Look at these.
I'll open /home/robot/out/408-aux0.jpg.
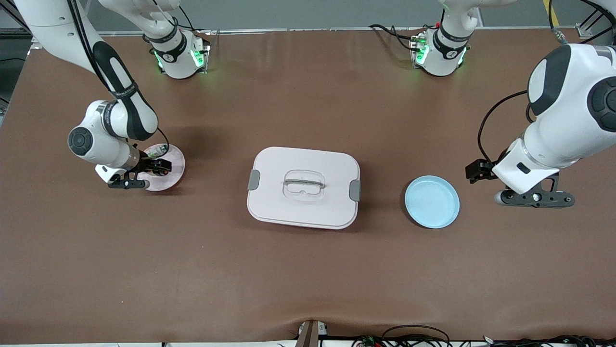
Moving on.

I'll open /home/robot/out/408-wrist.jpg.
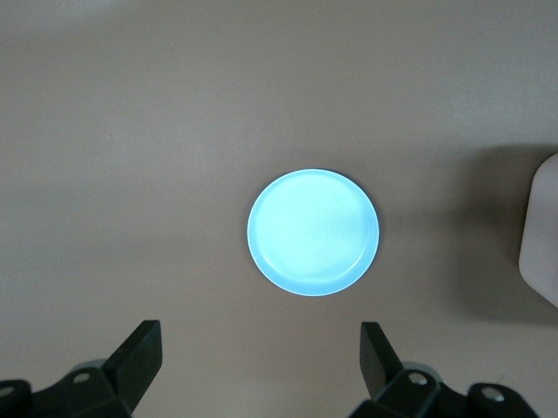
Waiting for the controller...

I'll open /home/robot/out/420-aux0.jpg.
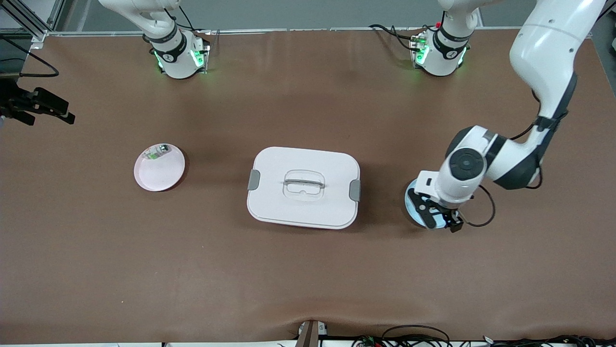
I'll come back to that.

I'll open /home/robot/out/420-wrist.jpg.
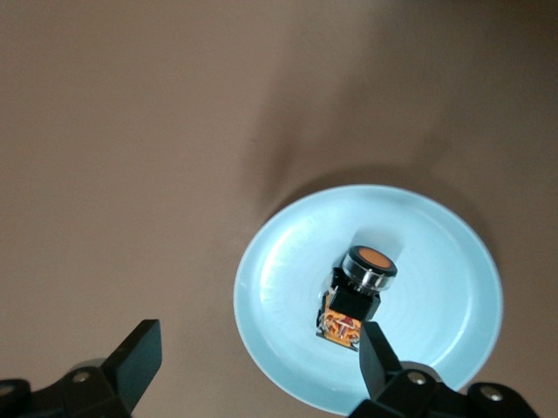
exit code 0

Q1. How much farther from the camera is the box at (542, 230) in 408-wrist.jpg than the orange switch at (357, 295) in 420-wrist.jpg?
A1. 7.3 inches

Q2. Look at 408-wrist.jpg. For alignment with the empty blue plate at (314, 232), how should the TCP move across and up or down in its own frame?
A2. Right: 2.2 inches, then up: 0.2 inches

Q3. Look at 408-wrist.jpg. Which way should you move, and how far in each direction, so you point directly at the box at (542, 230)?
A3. Right: 12.9 inches, then up: 0.8 inches

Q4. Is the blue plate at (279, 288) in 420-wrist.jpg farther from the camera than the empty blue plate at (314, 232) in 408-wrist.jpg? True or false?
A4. False

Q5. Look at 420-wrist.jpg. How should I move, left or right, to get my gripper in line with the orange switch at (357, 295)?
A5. Right

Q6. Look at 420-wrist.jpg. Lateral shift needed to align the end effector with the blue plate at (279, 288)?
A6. Right: 0.3 inches

